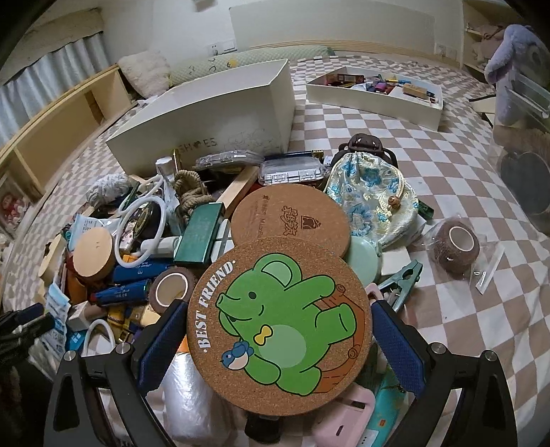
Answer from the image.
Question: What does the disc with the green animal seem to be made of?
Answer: Cork

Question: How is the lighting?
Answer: Bright, with daylight from the left

Question: If you measured straight from the spot at (436, 176) to the cork coaster at (278, 326) with a ruler, what would you get (cm)? Use a full sentence.
Answer: The spot at (436, 176) and the cork coaster at (278, 326) sit about 28.7 centimetres from each other.

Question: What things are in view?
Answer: Round coasters, a large white box, a shallow tray of small items, a patterned pouch, rolls of tape, cables and other clutter lie on a checkered cloth, with black gripper fingers in front.

